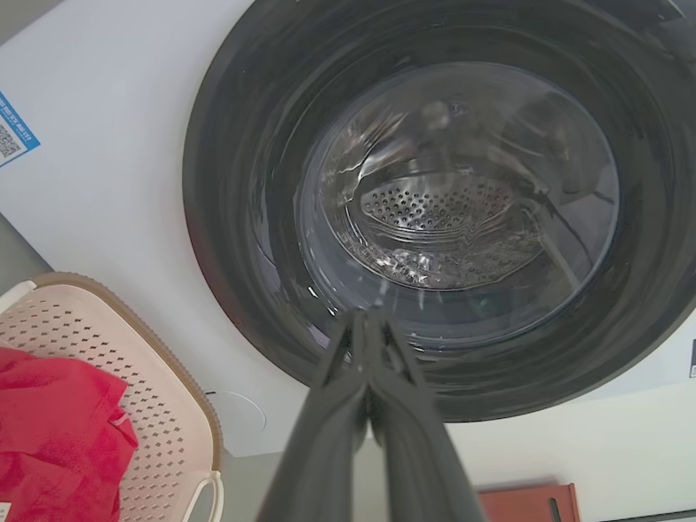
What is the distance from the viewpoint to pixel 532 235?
0.427 meters

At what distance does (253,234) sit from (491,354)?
0.280 meters

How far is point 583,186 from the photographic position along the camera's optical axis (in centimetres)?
37.3

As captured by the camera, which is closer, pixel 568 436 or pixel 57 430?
pixel 57 430

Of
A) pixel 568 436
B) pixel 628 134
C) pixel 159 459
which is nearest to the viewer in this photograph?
pixel 628 134

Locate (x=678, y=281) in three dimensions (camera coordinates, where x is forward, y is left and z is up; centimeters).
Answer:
(37.0, -30.0, -1.9)

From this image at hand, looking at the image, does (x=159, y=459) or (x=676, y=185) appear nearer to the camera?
(x=676, y=185)

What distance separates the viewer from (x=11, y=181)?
16.75 inches

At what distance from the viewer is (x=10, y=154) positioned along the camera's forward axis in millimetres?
410

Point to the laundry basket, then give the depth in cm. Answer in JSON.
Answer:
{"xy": [162, 383], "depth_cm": 45.3}

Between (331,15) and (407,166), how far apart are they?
0.505 ft

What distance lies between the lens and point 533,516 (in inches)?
47.04

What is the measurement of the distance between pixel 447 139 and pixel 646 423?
1100 millimetres

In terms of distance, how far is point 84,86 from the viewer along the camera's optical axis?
1.196ft

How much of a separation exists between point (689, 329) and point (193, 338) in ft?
1.813

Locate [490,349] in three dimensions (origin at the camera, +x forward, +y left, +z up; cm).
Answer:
(46.2, -15.5, -9.7)

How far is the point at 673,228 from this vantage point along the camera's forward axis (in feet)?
1.146

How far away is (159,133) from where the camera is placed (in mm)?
379
